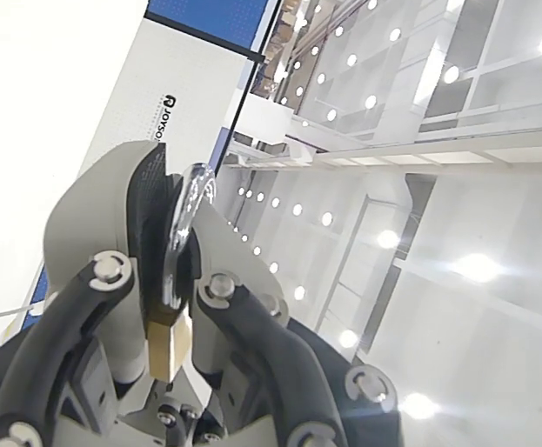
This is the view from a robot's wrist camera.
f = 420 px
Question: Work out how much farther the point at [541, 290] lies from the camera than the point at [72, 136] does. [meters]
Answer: 5.17

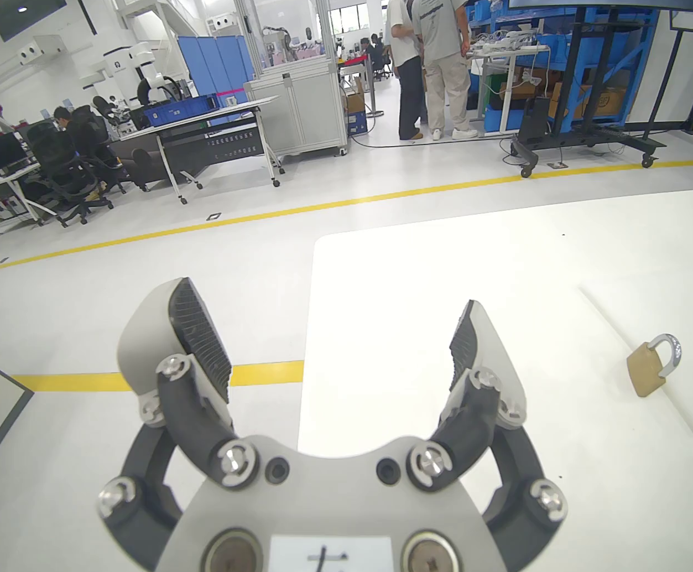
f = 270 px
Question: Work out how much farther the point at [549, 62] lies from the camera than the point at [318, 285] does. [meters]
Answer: 1.97

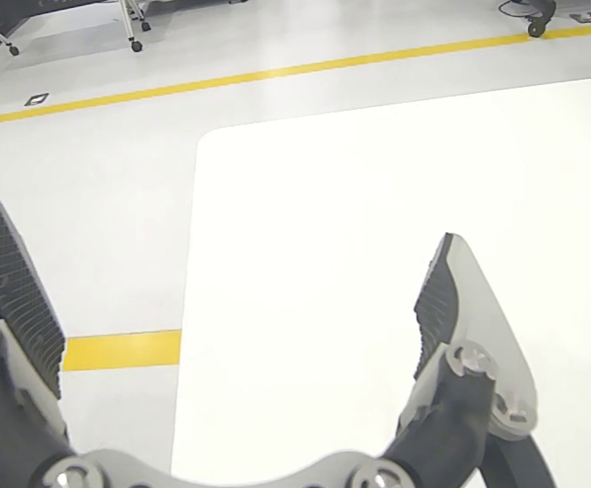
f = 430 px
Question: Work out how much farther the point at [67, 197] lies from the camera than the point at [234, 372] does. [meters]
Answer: 1.32

